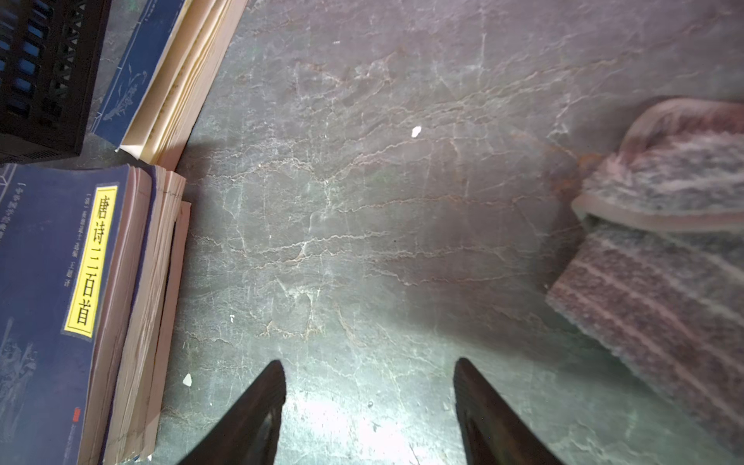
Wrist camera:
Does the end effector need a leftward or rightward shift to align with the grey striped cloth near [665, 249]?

right

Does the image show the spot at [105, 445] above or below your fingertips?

below

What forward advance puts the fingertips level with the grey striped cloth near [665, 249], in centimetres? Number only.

2.7

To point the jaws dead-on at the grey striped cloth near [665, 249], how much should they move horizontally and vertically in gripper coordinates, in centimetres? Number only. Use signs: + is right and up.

(11.6, 3.6)

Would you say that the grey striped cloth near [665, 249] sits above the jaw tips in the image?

yes

